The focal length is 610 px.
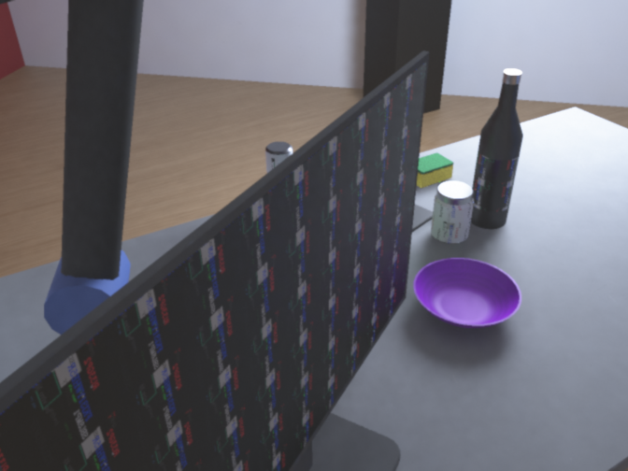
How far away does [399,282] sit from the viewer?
2.749 ft

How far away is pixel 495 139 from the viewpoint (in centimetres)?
108.4

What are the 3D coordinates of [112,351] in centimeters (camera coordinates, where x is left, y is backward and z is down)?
(11.2, -34.2, 6.5)

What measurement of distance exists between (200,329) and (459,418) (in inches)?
20.19

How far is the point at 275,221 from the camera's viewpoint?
0.471 m

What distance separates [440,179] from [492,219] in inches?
7.82

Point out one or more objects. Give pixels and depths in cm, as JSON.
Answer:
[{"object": "bowl", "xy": [467, 292], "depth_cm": 102.1}, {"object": "jar", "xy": [452, 212], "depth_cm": 110.0}, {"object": "bottle", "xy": [498, 158], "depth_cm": 109.9}, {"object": "sponge", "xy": [434, 169], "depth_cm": 130.9}]

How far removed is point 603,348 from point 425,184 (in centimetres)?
52.8

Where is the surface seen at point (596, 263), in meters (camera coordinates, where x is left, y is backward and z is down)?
(-0.510, -1.091, 0.050)

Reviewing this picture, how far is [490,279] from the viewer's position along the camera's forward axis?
1.024 meters

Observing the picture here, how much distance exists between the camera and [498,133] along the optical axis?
3.545 feet

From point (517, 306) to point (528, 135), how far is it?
0.726 meters

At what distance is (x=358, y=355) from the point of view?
0.758 metres

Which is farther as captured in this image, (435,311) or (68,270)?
(435,311)

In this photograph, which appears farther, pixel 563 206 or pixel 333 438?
pixel 563 206

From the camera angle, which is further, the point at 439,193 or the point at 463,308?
the point at 439,193

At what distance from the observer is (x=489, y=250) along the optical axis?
1.126 meters

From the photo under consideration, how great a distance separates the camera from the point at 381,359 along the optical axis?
90.4 cm
